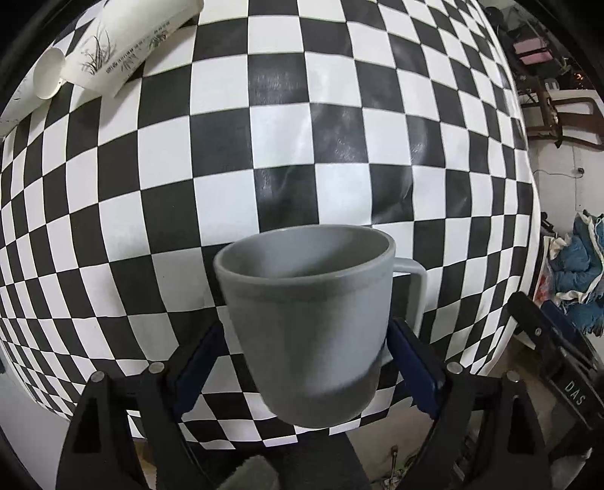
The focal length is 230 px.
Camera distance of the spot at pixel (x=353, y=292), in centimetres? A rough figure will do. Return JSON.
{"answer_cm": 7}
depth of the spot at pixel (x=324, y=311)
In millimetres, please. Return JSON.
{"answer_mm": 72}
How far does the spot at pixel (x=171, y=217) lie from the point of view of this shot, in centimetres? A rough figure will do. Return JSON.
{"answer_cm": 14}
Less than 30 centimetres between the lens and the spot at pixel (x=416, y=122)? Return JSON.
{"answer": true}
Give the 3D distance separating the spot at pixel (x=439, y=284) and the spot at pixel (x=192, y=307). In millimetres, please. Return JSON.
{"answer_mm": 232}
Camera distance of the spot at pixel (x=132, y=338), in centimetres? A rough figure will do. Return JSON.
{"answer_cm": 15}
